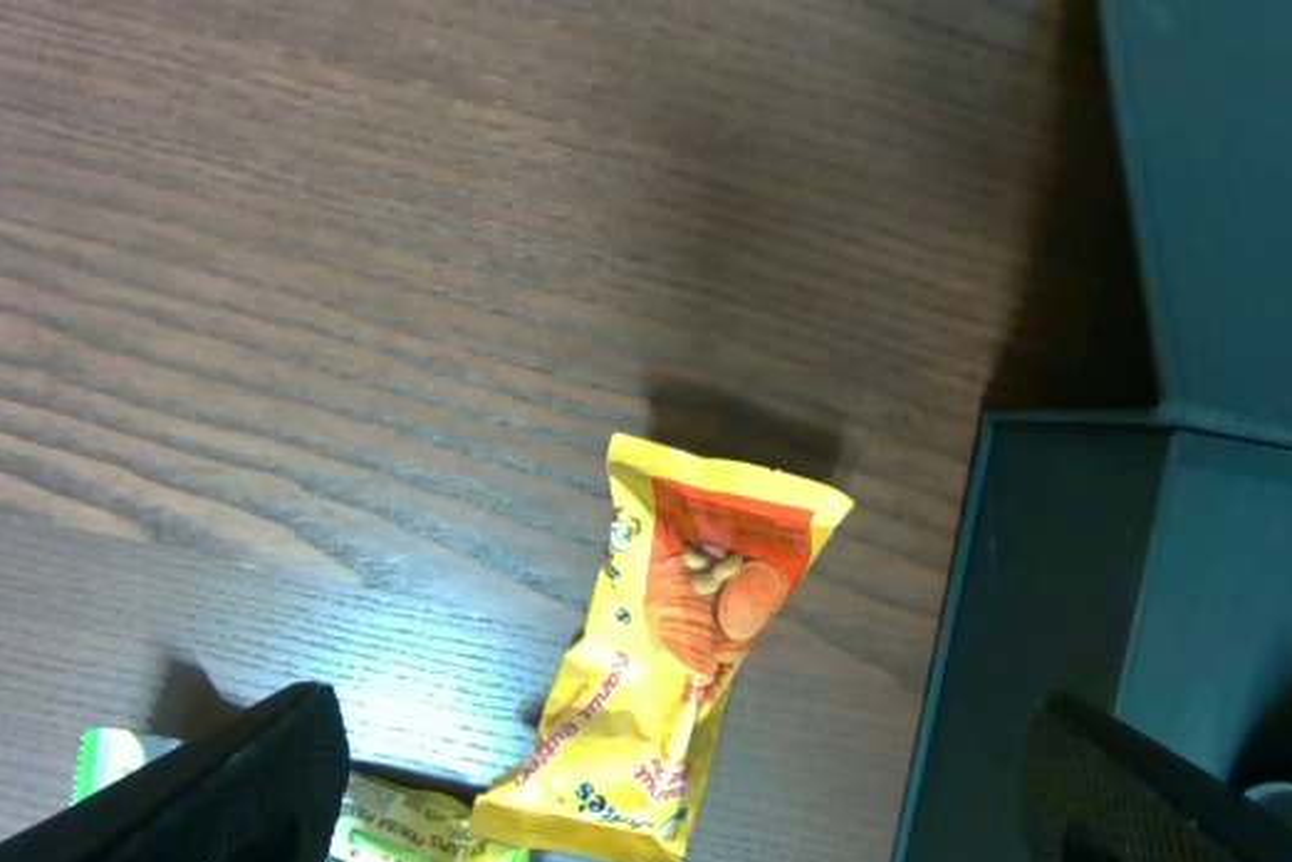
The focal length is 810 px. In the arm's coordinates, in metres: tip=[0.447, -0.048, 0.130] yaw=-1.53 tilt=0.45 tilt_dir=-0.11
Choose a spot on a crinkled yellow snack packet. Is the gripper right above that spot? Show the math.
Crinkled yellow snack packet: pixel (723, 528)
Spot straight below the gripper: (641, 580)
Gap right in the image ≈ 0.021 m
Gap up in the image ≈ 0.012 m
Image right, in the arm's axes = (cos(yaw), sin(yaw)) = (cos(-1.53), sin(-1.53)) = (0.041, -0.999)
Image up, in the arm's axes = (-sin(yaw), cos(yaw)) = (0.999, 0.041)
Move = gap right × image right + gap up × image up = 0.021 × (0.041, -0.999) + 0.012 × (0.999, 0.041) = (0.013, -0.020) m
New position = tip + move = (0.447, -0.048) + (0.013, -0.020) = (0.460, -0.068) m
Length of the move = √(0.013² + (-0.020)²) = 0.024 m
Lined up (within 0.02 m)? 0.024 ≥ 0.02, so no
